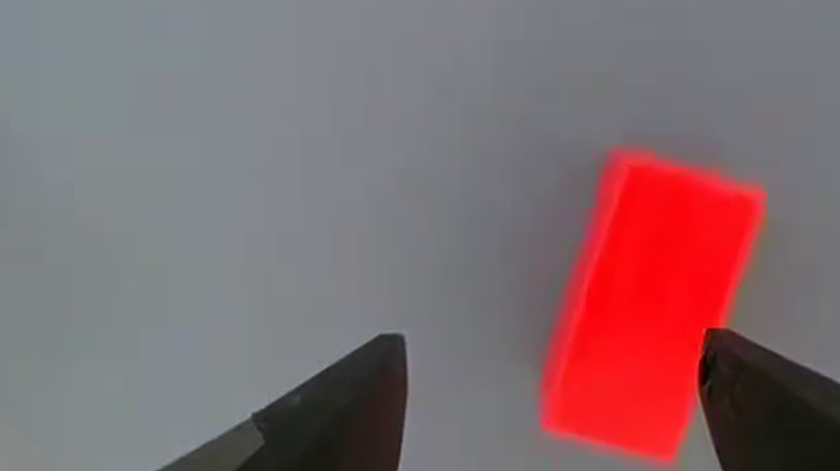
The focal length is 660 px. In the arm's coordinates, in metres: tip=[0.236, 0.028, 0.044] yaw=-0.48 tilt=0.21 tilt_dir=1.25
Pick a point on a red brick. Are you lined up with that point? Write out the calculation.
Red brick: at (651, 306)
Going straight down, the gripper lands at: (547, 289)
Offset right in the picture ≈ 0.021 m
Offset up in the picture ≈ 0.002 m
Picture right, in the arm's axes = (cos(yaw), sin(yaw)) = (cos(-0.48), sin(-0.48)) = (0.887, -0.462)
Picture up, in the arm's axes = (-sin(yaw), cos(yaw)) = (0.462, 0.887)
Move = offset right × picture right + offset up × picture up = 0.021 × (0.887, -0.462) + 0.002 × (0.462, 0.887) = (0.020, -0.008) m
Goal = tip + move = (0.236, 0.028) + (0.020, -0.008) = (0.256, 0.020) m
Distance to move = √(0.020² + (-0.008)²) = 0.022 m
Lined up (within 0.02 m)? 0.022 ≥ 0.02, so no
